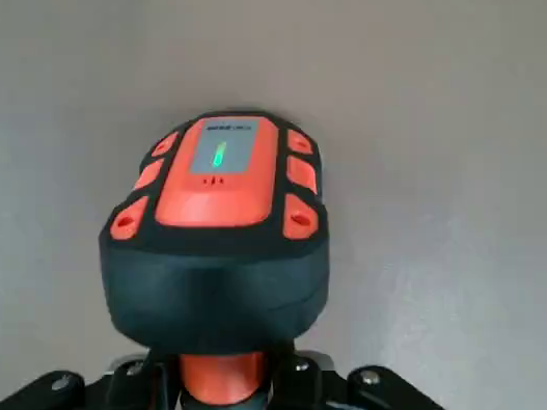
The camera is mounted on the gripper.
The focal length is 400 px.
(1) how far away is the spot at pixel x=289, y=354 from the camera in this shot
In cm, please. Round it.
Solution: It's roughly 12 cm from the lens.
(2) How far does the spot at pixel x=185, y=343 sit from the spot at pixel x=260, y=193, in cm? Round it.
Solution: About 5 cm apart.
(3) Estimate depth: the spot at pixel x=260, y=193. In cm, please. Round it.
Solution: About 12 cm.
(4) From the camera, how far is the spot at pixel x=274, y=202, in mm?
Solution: The depth is 121 mm.
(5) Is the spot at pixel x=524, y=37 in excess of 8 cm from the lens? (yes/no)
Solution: yes
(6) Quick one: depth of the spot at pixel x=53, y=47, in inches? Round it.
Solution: It's roughly 7 in from the lens.
